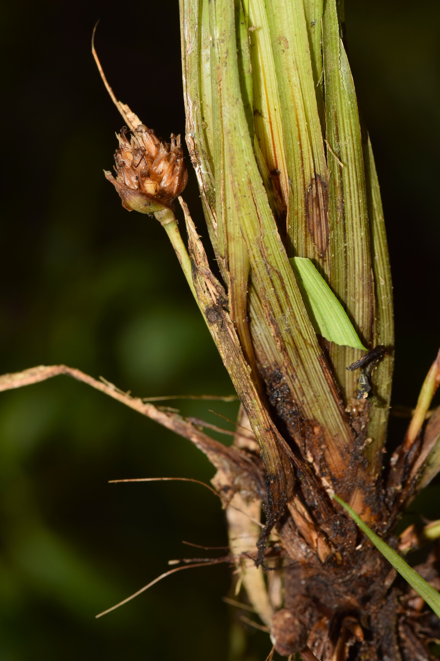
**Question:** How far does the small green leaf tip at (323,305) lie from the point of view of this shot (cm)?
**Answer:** Roughly 8.3 centimetres.

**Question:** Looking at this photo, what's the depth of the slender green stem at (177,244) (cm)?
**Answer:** About 8.5 centimetres from the camera.

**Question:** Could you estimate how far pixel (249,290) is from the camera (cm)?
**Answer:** It's about 8.3 centimetres away.

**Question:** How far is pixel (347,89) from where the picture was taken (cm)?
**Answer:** Approximately 7.8 centimetres.

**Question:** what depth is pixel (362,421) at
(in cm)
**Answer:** 9.0 centimetres from the camera.

